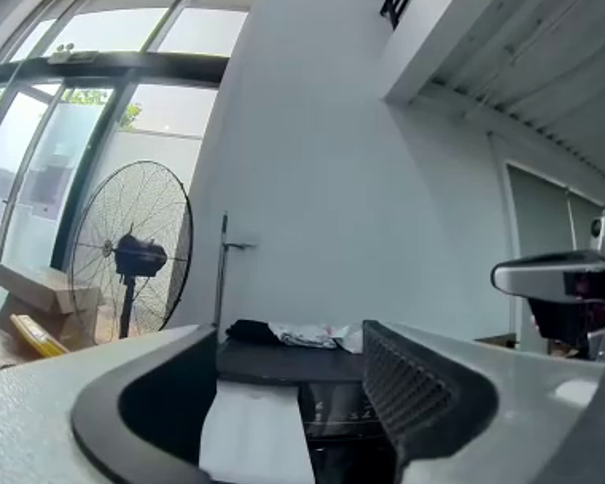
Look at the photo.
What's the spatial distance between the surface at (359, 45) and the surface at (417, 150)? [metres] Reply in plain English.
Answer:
1.12 m
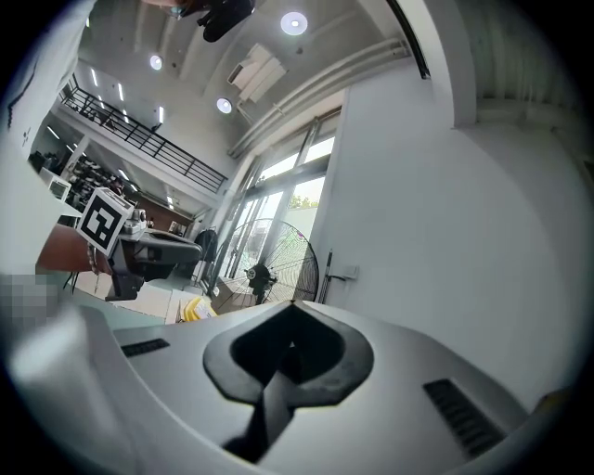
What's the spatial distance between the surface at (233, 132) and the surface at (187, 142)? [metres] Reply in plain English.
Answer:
2.06 m
